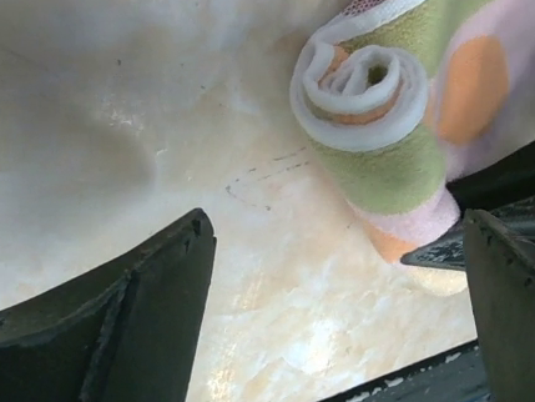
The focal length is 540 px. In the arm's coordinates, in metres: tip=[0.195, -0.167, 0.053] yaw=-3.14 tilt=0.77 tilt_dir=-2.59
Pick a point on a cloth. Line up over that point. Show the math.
Cloth: pixel (473, 29)
Going straight down, the gripper lands at: (250, 162)
Offset right in the image: about 0.092 m
Offset up in the image: about 0.032 m
Image right, in the arm's axes = (cos(yaw), sin(yaw)) = (cos(-3.14), sin(-3.14)) = (-1.000, -0.002)
Image up, in the arm's axes = (-sin(yaw), cos(yaw)) = (0.002, -1.000)
Move = offset right * image right + offset up * image up = 0.092 * (-1.000, -0.002) + 0.032 * (0.002, -1.000) = (-0.092, -0.032) m
New position = tip + move = (0.195, -0.167) + (-0.092, -0.032) = (0.103, -0.199) m
Distance to move = sqrt((-0.092)^2 + (-0.032)^2) = 0.097 m
Lined up already (within 0.02 m)? 0.097 >= 0.02, so no
